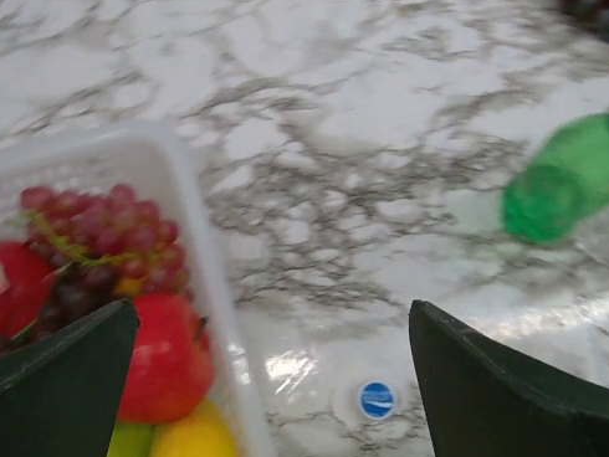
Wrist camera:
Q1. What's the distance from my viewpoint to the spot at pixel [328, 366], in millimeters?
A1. 373

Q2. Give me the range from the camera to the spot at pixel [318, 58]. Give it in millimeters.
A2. 476

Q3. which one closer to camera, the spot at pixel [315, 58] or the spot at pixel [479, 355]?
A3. spot at pixel [479, 355]

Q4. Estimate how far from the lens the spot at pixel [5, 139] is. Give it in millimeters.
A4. 442

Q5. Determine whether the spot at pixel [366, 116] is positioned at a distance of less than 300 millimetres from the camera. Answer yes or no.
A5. No

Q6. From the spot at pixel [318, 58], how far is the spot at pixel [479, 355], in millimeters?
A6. 424

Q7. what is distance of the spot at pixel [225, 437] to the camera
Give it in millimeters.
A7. 274

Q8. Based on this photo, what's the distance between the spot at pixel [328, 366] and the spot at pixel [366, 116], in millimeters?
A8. 228

